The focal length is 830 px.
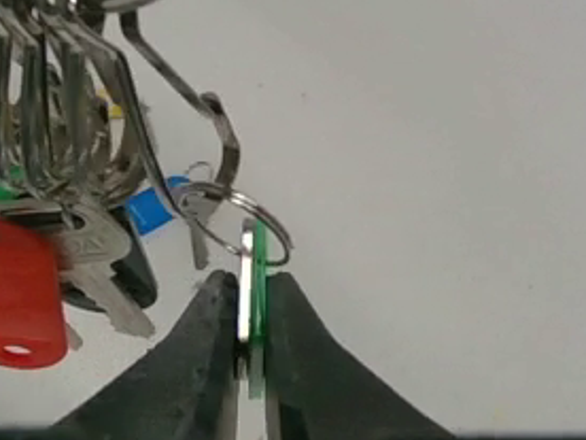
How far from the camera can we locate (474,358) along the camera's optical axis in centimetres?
42.1

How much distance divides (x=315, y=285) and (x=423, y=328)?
0.194ft

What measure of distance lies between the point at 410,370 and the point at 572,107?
0.22 metres

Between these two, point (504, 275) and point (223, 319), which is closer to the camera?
point (223, 319)

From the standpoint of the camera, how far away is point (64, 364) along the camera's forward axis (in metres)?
0.39

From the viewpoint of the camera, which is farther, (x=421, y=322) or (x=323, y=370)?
(x=421, y=322)

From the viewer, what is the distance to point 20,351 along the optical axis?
5.96 inches

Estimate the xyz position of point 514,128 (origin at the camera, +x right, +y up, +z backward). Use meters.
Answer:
(0.135, 0.056, -0.508)

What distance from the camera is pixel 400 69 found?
52.3 centimetres

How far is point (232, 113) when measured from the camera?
486 mm

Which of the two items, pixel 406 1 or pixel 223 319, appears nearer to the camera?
pixel 223 319

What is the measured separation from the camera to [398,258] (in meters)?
0.45

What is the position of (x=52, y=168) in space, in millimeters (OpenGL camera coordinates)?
(-36, 8, -121)

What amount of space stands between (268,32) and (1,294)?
406 millimetres

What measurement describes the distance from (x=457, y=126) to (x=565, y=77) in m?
0.09

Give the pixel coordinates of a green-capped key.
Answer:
(253,279)

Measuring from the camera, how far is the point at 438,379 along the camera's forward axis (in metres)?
0.41

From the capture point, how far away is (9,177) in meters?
0.12
